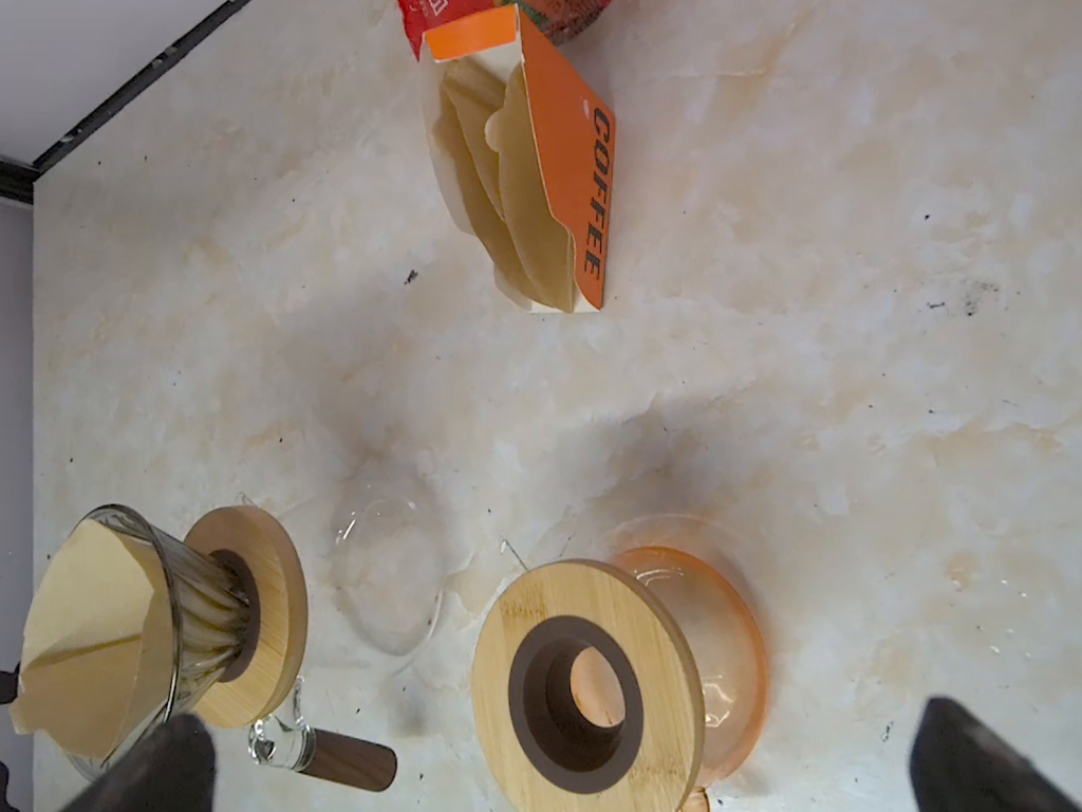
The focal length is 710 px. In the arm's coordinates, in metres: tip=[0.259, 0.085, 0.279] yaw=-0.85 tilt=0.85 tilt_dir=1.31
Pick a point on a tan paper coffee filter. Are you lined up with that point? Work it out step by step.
Tan paper coffee filter: at (98, 623)
Where the gripper would land if lowered straight down: (877, 566)
Gap right in the picture: about -0.322 m
Gap up in the picture: about -0.024 m
Picture right, in the arm's axes = (cos(yaw), sin(yaw)) = (cos(-0.85), sin(-0.85)) = (0.660, -0.751)
Picture up, in the arm's axes = (-sin(yaw), cos(yaw)) = (0.751, 0.660)
Move = gap right * picture right + gap up * picture up = -0.322 * (0.660, -0.751) + (-0.024) * (0.751, 0.660) = (-0.231, 0.226) m
Goal = tip + move = (0.259, 0.085) + (-0.231, 0.226) = (0.028, 0.311) m
Length of the move = sqrt((-0.231)^2 + 0.226^2) = 0.323 m
Lined up (within 0.02 m)? 0.323 >= 0.02, so no
